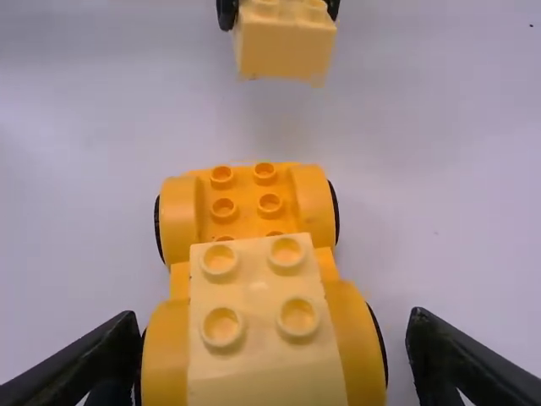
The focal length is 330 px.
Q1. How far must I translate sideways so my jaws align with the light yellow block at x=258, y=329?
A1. 0.003m to the left

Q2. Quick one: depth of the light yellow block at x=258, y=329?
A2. Roughly 0.070m

